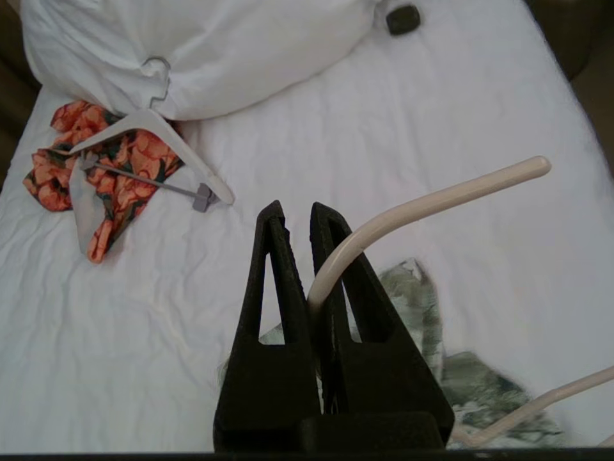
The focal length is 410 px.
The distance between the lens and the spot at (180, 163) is 0.773 m.
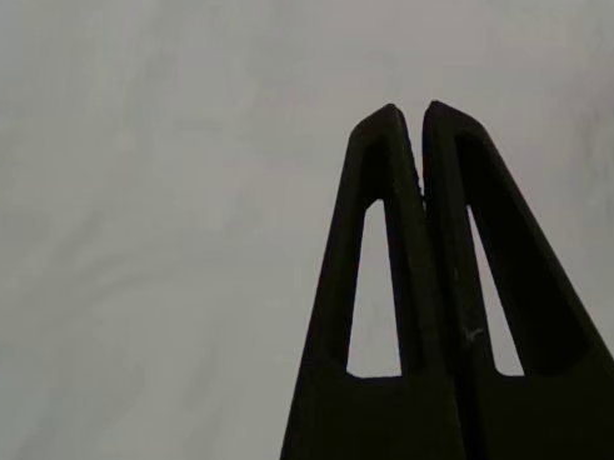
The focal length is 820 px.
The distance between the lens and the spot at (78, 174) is 0.395 m.
